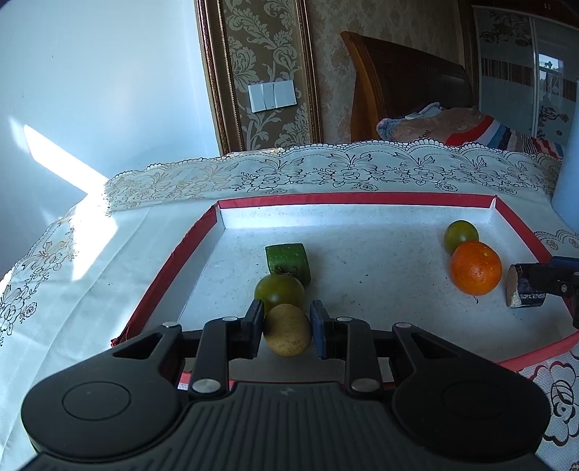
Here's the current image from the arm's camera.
When the red-rimmed white tray seen at (x=376, y=255) is moved to the yellowish fruit seen at (x=286, y=326), does it go right or left in the photo?
[A] right [B] left
Answer: B
To bring the yellowish fruit seen at (x=286, y=326) to the green tomato seen at (x=461, y=231), is the motion to the right or to the left in the image?
[A] left [B] right
Answer: B
Depth from the camera, the yellowish fruit seen at (x=286, y=326) as reference: is the red-rimmed white tray seen at (x=376, y=255) closer or farther?
[A] farther [B] closer
Answer: A
if the fingers only open to 2 inches, is the yellowish fruit seen at (x=286, y=326) too wide for them?
[A] No [B] Yes
Answer: A
If the green tomato seen at (x=461, y=231) stays put, does the yellowish fruit seen at (x=286, y=326) need a nudge closer to the camera or farther from the camera to meet it?
[A] closer [B] farther
Answer: B
The green tomato seen at (x=461, y=231) stays where it is. Does the yellowish fruit seen at (x=286, y=326) need to move up or down in the image to get there?
[A] down [B] up
Answer: B
